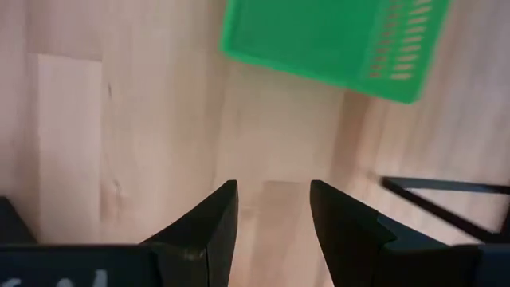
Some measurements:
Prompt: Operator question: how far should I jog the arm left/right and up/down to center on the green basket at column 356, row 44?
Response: 3.2 inches to the right; 2.3 inches up

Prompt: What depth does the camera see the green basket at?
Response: approx. 9.0 inches

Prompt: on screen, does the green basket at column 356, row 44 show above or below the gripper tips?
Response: above

